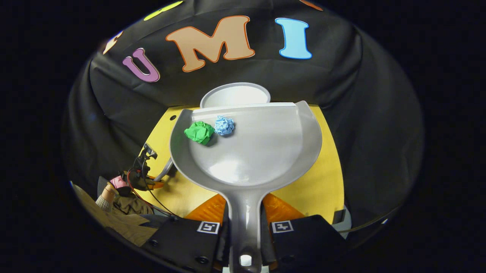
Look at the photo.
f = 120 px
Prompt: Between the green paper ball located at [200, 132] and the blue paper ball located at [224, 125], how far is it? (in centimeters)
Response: Best guess: 3.6 cm.

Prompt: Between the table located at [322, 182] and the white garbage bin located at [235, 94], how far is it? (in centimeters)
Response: Best guess: 50.6 cm.

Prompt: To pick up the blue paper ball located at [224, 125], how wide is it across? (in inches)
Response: It measures about 1.2 in.

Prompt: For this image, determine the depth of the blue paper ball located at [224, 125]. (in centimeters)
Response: I'd say 16.9 cm.

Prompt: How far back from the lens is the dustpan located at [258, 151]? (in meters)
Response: Around 0.156 m.

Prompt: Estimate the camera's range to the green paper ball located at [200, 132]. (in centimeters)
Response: 16.3 cm from the camera.

